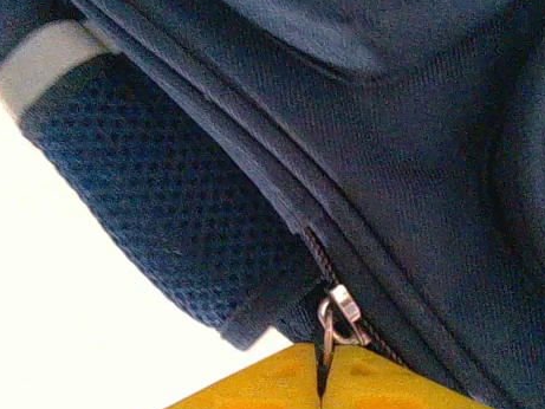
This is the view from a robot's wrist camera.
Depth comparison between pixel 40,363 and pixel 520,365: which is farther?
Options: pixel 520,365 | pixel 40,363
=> pixel 40,363
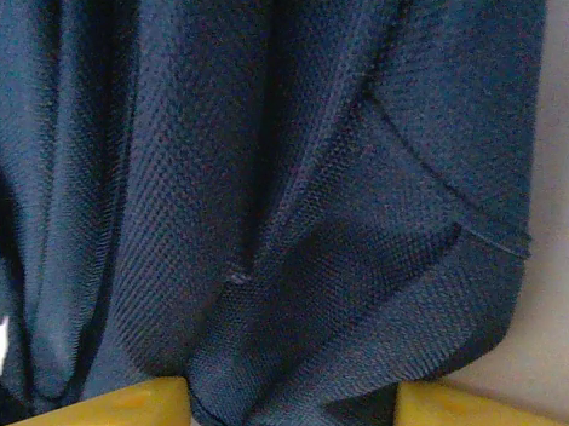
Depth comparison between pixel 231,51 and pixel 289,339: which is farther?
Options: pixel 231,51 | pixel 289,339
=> pixel 289,339
